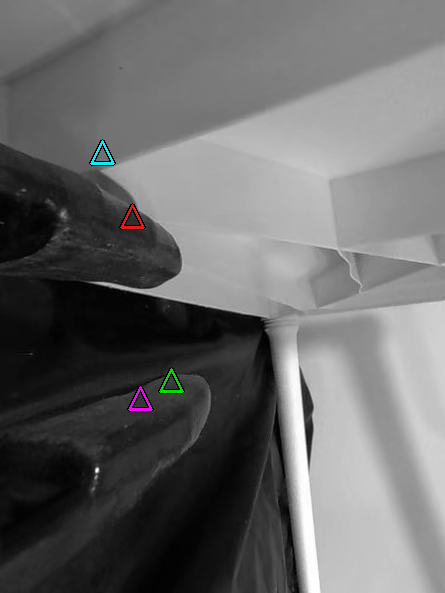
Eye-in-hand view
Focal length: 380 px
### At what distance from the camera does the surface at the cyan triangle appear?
That's 3.3 inches.

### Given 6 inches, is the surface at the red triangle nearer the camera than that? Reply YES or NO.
YES

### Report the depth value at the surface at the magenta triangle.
Around 3.1 inches.

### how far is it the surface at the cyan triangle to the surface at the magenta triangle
The distance is about 2.2 inches.

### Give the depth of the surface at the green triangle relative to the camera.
It's about 3.7 inches away.

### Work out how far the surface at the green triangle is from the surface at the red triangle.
Best guess: 1.7 inches.

